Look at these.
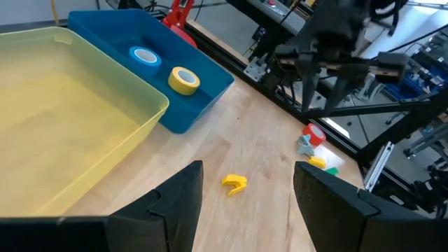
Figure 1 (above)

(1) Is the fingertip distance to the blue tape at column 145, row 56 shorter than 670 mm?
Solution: Yes
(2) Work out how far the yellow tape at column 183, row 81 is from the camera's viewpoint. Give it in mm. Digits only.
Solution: 443
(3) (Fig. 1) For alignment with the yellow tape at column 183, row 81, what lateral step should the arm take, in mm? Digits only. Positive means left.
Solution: 94
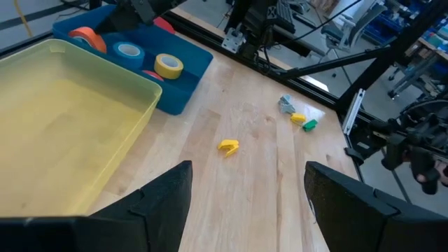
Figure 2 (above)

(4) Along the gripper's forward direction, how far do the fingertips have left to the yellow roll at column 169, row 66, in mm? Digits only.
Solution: 413
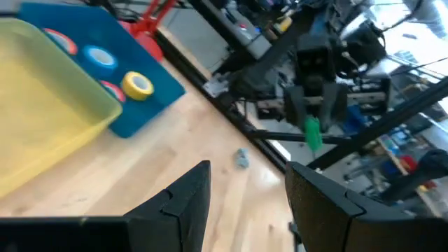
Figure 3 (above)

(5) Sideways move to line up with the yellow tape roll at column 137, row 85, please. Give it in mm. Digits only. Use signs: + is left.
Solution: 196
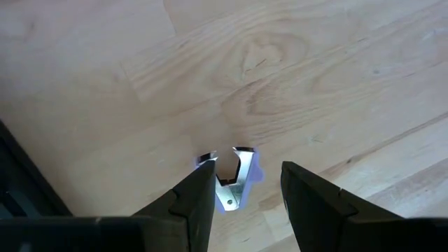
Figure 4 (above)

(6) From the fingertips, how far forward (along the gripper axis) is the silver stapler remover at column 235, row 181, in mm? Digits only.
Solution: 46
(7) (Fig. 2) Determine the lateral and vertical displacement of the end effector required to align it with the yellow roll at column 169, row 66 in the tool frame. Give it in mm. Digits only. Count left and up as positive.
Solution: (134, 14)
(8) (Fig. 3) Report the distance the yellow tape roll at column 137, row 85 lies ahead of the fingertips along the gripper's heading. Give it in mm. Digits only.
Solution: 378
